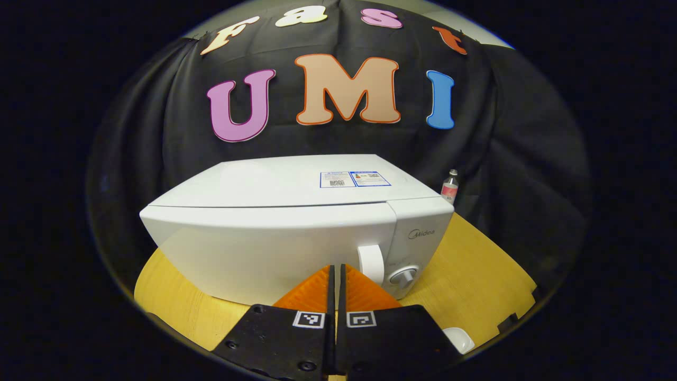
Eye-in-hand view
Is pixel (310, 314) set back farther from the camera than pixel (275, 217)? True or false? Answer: false
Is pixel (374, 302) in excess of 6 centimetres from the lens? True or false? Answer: true
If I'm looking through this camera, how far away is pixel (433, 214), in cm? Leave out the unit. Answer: 13.6
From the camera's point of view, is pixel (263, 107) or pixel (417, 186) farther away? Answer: pixel (263, 107)
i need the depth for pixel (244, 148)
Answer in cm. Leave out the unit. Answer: 50.7
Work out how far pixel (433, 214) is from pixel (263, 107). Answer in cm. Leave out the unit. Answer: 56.5
